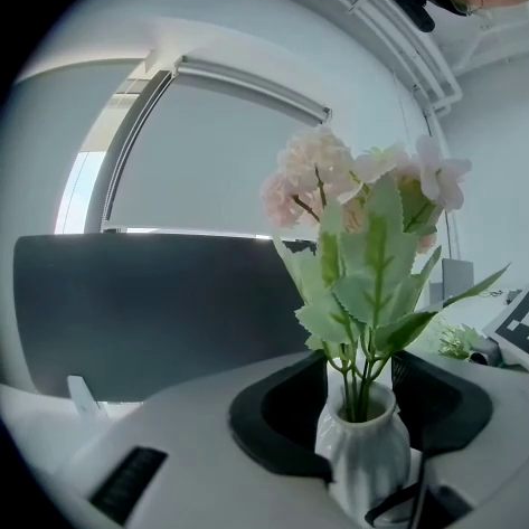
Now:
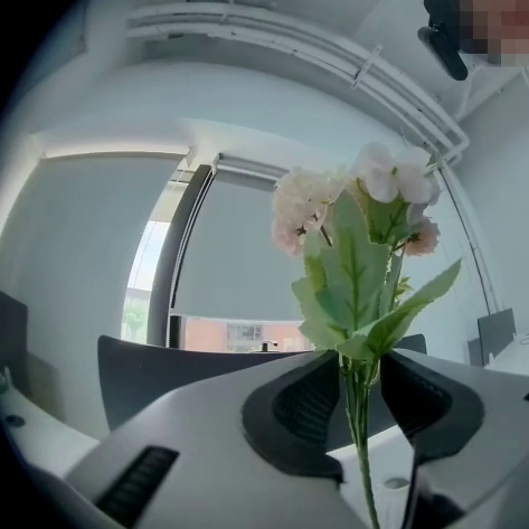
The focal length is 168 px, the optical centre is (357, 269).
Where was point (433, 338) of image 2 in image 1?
hidden
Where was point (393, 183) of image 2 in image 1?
moved
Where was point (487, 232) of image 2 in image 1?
[461, 187]
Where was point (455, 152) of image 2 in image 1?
[445, 103]
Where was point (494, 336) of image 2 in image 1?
[457, 280]
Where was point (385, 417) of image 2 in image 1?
hidden
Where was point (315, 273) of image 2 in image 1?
moved
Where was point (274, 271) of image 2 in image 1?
[226, 176]
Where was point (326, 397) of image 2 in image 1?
on the gripper
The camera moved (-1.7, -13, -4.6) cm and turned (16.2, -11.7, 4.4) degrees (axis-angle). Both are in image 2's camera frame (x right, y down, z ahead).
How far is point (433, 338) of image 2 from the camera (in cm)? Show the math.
Same point in image 1: hidden, so can't triangulate
Depth by eye ≈ 63.5 cm
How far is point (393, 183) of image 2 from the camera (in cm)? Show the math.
Same point in image 1: it moved, so can't triangulate
Depth by eye ≈ 9.8 cm
